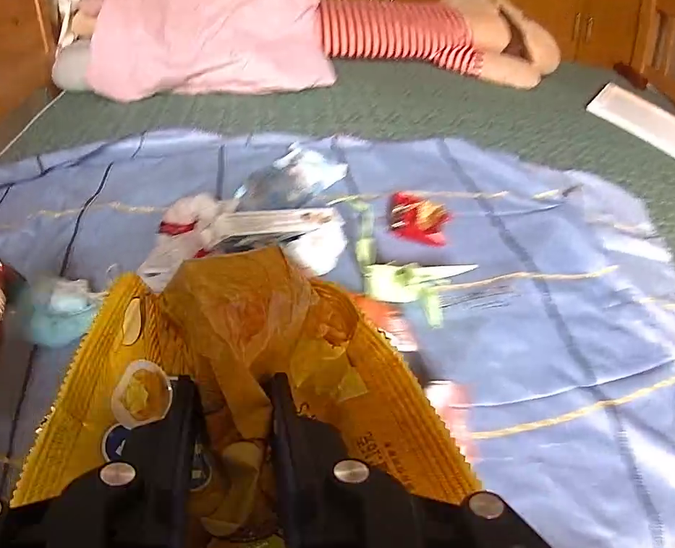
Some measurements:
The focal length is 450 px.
- distance from camera to the pink quilt near x=212, y=23?
- Around 763 mm.
- Identify whichever of the large snack bag near x=242, y=371 and the light blue scrap near x=61, y=313 lies farther from the camera.
- The light blue scrap.
- What's the depth of the blue cloth near x=566, y=328 in this frame?
- Around 399 mm.
- From the camera, how far is the green mattress near x=494, y=103?
- Around 846 mm.
- Please determine whether the surface at x=555, y=305 is closer to the camera than the surface at x=77, y=5. (Y/N)
- Y.
- Give the depth of the surface at x=522, y=481 relative to the camera.
- Around 285 mm.
- What's the distance to the small red wrapper near x=419, y=219 from the camera position?
- Around 467 mm.
- Depth check: which is nearer the camera, the surface at x=34, y=257 or the surface at x=101, y=202?
- The surface at x=34, y=257.
